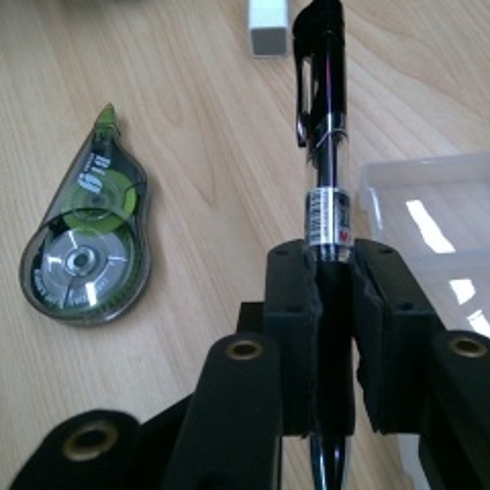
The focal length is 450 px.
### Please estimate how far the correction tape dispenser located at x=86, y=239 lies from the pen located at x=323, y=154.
About 11 cm.

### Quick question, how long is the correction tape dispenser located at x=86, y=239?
About 7 cm.

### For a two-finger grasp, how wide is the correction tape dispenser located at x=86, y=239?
About 5 cm.

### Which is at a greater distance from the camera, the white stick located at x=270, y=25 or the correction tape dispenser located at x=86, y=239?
The white stick.

